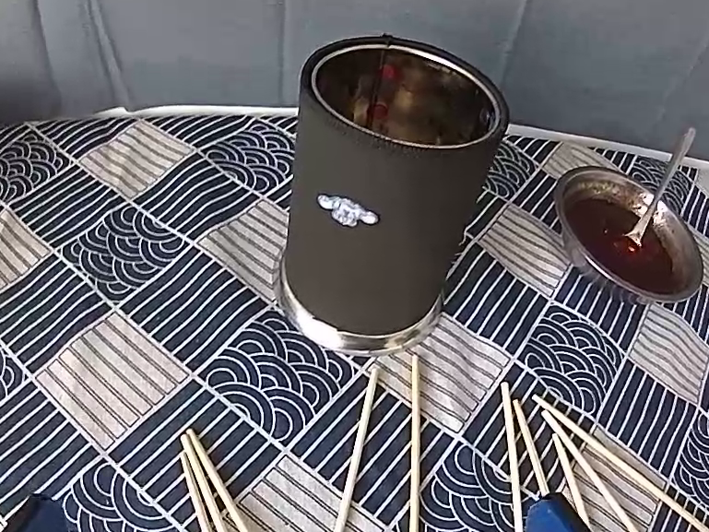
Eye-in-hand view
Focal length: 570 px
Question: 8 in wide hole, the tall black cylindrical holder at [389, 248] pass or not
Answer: yes

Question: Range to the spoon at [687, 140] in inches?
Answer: 17

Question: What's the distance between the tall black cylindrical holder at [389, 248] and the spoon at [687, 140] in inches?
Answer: 15

